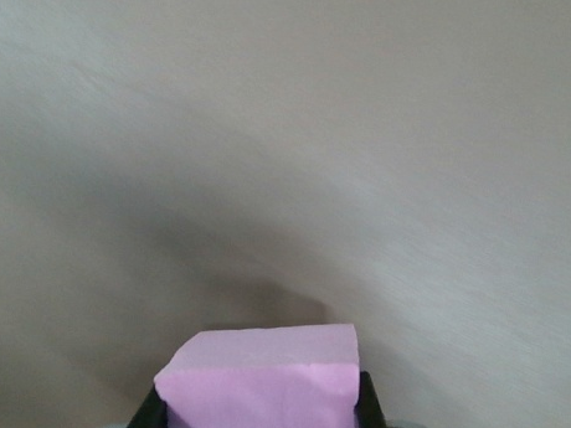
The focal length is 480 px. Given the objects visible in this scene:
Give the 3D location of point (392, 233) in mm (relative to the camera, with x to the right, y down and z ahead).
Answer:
(48, 9, 214)

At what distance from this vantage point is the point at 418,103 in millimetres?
217

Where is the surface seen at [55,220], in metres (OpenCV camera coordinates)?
(-0.108, 0.003, 0.227)

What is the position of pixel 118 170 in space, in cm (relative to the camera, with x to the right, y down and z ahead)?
(-7.8, -2.0, 22.6)

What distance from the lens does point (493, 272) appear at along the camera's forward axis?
20.9 cm

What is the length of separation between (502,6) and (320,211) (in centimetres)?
12.6

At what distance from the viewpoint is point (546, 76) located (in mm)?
213

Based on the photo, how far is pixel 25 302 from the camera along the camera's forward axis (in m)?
0.225

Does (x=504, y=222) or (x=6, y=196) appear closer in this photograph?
(x=504, y=222)

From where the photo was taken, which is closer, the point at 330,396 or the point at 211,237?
the point at 330,396

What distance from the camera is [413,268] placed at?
212mm

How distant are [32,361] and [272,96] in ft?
0.543

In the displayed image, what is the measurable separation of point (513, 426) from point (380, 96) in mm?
157

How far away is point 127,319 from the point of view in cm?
22.1

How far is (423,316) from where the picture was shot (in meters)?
0.210

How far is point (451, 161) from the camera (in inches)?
8.42

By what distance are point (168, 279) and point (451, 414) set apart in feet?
0.456

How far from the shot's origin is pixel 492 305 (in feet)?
0.681

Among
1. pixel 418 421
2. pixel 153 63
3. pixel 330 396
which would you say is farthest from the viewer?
pixel 153 63

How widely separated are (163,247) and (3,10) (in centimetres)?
14.2

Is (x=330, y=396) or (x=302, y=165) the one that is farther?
(x=302, y=165)

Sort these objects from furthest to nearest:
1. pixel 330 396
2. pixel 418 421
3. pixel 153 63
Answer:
1. pixel 153 63
2. pixel 418 421
3. pixel 330 396

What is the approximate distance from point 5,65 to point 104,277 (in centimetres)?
11.5
